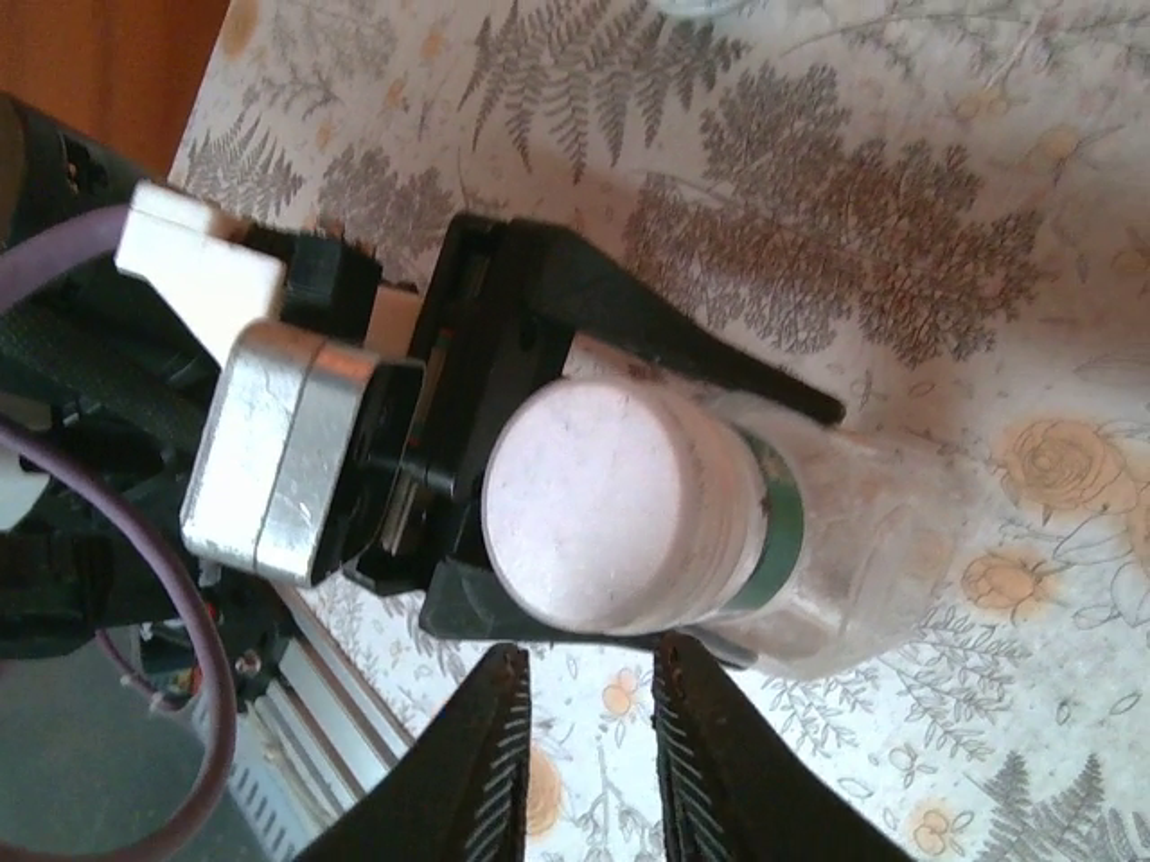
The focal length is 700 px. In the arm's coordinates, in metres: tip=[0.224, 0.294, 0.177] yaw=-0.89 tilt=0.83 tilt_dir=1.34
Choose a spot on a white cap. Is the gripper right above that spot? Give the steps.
White cap: at (604, 503)
Going straight down, the gripper lands at: (733, 632)
Offset right in the picture ≈ 0.001 m
Offset up in the picture ≈ 0.024 m
Picture right, in the arm's axes = (cos(yaw), sin(yaw)) = (cos(-0.89), sin(-0.89)) = (0.629, -0.777)
Picture up, in the arm's axes = (-sin(yaw), cos(yaw)) = (0.777, 0.629)
Move = offset right * picture right + offset up * picture up = 0.001 * (0.629, -0.777) + 0.024 * (0.777, 0.629) = (0.019, 0.014) m
Target = tip + move = (0.224, 0.294) + (0.019, 0.014) = (0.243, 0.308) m
Length of the move = sqrt(0.019^2 + 0.014^2) = 0.024 m
Lined up (within 0.02 m)? 0.024 >= 0.02, so no
